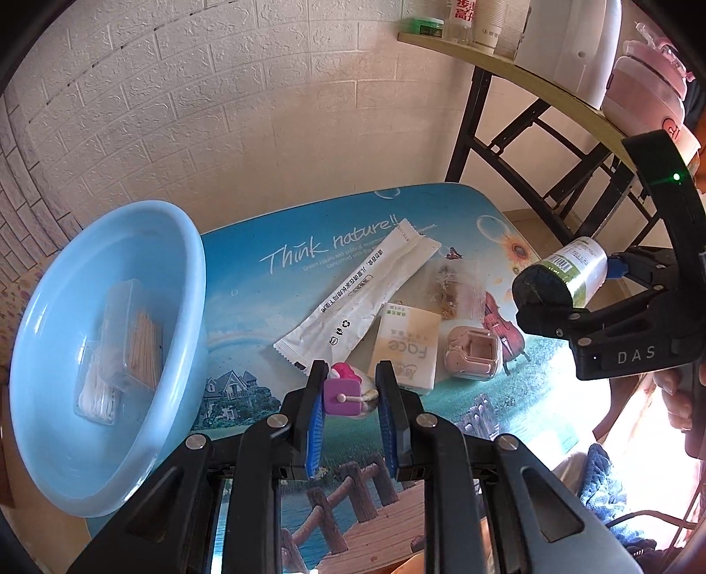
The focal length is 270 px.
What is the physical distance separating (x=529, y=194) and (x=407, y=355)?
1.510 feet

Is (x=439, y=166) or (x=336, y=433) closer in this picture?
(x=336, y=433)

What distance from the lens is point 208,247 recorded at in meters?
0.271

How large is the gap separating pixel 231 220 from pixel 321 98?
0.396 metres

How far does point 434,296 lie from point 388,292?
4.7 cm

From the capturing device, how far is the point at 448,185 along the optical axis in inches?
13.44

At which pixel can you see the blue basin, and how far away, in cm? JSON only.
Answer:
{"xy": [194, 274], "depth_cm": 13.0}

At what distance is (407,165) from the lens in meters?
0.705

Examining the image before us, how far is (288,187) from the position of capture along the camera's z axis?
2.137 ft

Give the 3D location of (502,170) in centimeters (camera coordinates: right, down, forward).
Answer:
(32.0, -27.5, 47.0)

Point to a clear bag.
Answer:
(455, 287)

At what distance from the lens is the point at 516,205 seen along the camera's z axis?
102.1cm

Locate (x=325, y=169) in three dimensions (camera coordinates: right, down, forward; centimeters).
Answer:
(-7.1, -33.5, 64.2)

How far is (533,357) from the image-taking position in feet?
0.678

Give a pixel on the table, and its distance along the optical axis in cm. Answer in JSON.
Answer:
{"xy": [441, 212], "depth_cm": 30.7}

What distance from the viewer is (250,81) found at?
0.385 m

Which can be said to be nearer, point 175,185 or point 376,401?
point 376,401

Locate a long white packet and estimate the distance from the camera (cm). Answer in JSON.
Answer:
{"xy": [358, 300], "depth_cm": 21.7}

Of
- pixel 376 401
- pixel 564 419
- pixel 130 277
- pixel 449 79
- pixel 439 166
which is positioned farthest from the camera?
pixel 439 166

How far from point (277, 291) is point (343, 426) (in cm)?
13.1

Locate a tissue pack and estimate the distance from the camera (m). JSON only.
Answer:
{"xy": [406, 349], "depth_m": 0.189}

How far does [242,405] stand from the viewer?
0.183m

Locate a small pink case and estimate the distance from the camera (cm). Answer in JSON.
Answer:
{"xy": [475, 353], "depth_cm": 18.9}
